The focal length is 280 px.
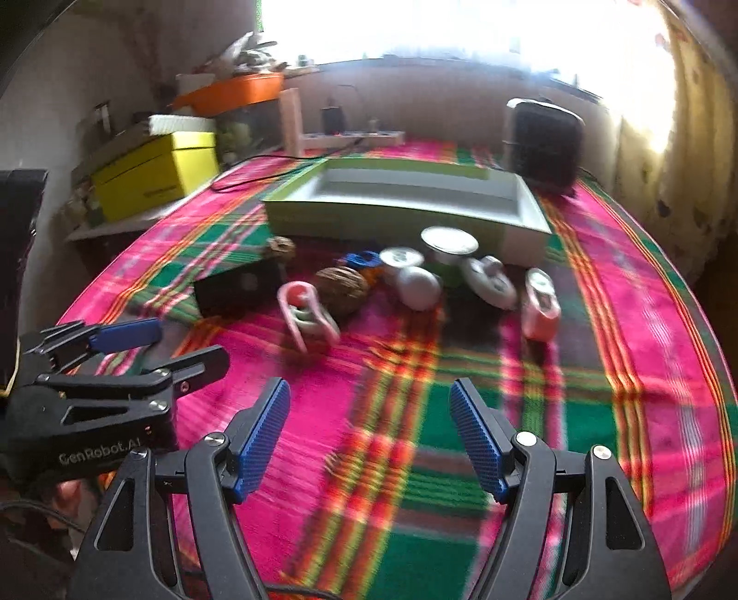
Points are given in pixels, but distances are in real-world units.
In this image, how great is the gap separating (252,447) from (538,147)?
434 millimetres

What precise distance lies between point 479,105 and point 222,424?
763 mm

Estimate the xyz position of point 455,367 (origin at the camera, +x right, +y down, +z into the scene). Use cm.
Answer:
(4.7, 3.1, 14.3)

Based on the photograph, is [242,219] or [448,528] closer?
[448,528]

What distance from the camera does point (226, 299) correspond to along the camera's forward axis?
0.569 ft

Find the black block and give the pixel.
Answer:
[237, 289]

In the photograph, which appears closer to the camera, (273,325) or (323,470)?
(323,470)

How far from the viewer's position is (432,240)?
17.7 centimetres

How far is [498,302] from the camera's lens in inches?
6.23

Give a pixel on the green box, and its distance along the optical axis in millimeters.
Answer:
[406,216], 204 millimeters

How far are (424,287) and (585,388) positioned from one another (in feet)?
0.378

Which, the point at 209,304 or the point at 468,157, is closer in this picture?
the point at 209,304

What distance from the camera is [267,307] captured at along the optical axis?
0.185 meters

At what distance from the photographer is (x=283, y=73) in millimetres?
543

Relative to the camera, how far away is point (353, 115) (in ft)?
2.021

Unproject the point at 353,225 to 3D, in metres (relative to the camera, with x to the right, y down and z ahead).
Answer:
(-0.011, -0.068, 0.223)

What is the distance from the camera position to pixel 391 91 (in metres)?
0.553

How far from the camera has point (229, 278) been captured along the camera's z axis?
17.2cm

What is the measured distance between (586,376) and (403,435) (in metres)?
0.114
